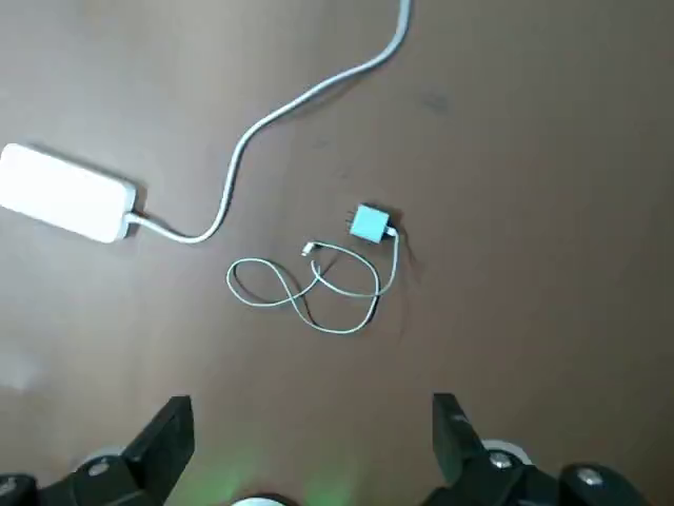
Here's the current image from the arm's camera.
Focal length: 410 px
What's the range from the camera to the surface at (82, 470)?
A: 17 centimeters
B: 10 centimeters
B
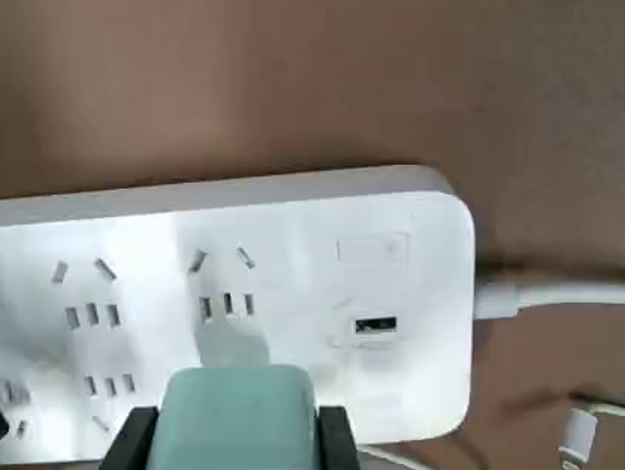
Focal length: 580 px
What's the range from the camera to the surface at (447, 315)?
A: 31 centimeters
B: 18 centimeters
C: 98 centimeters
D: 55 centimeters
B
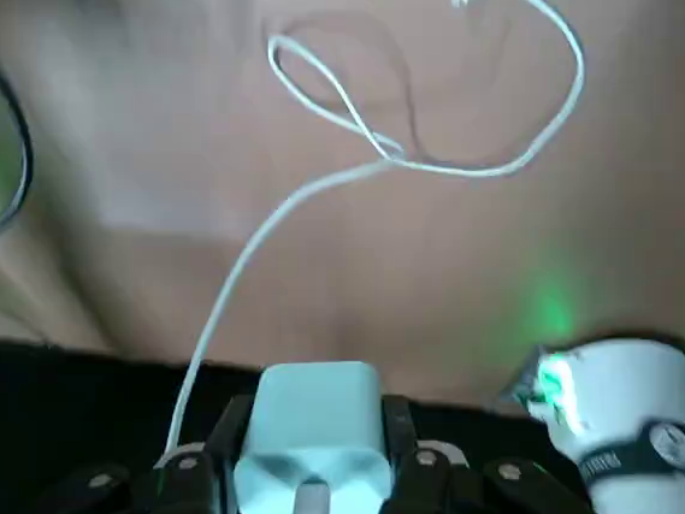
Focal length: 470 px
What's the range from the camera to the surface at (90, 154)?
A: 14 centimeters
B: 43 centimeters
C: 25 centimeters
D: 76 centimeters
B
